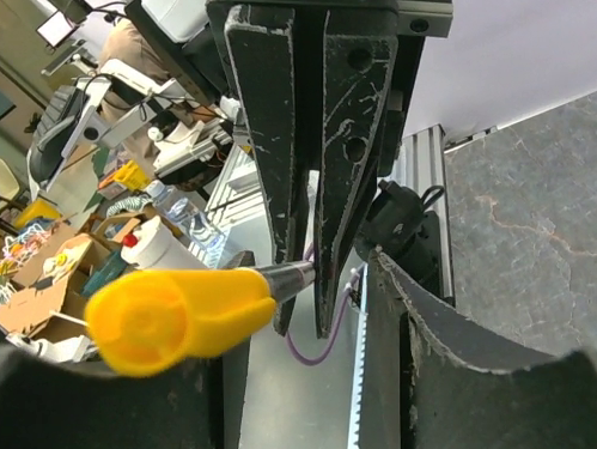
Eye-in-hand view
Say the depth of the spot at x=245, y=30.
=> about 138 millimeters
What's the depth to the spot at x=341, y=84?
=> about 145 millimeters
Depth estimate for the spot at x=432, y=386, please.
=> about 68 millimeters
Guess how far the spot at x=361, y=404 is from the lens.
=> about 536 millimeters
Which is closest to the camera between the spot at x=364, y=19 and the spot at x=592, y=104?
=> the spot at x=364, y=19
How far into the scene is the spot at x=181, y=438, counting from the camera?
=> about 68 millimeters
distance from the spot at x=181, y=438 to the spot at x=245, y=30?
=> about 113 millimeters
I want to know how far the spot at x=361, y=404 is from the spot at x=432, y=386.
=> about 504 millimeters
